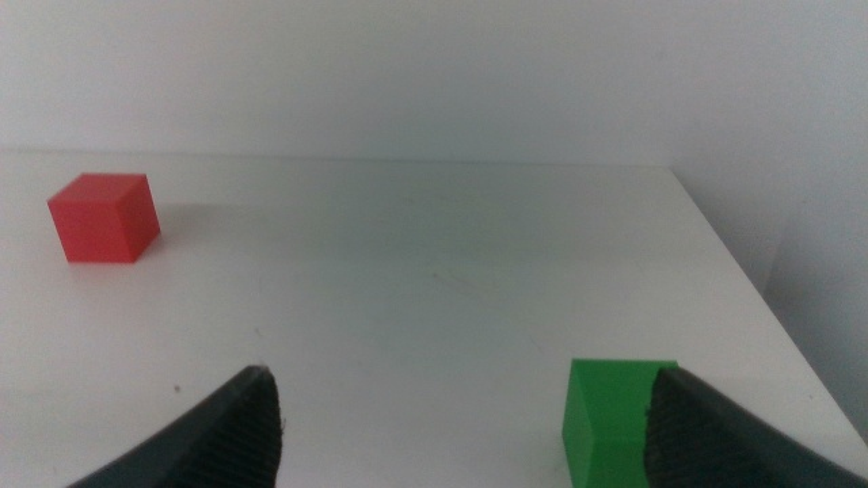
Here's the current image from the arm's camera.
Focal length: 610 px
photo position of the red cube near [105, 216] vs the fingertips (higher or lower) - higher
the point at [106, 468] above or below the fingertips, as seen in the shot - below
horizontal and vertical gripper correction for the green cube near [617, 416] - 0.070 m right, 0.082 m down
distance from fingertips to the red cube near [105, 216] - 0.404 m
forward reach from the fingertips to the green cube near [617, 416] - 0.115 m
